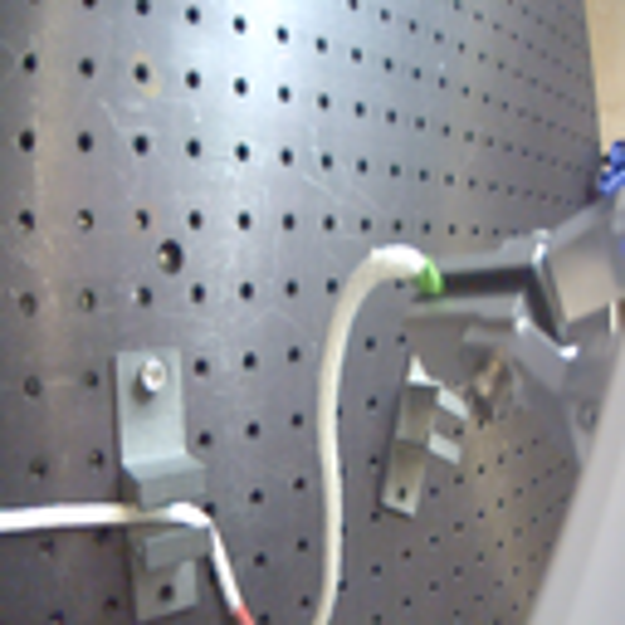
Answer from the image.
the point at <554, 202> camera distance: 406 mm.
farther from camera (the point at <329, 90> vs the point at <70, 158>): The point at <329, 90>.
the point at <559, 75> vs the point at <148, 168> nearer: The point at <148, 168>.
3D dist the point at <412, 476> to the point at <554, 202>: 234 mm.
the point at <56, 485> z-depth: 185 mm.
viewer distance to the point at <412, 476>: 296 mm.
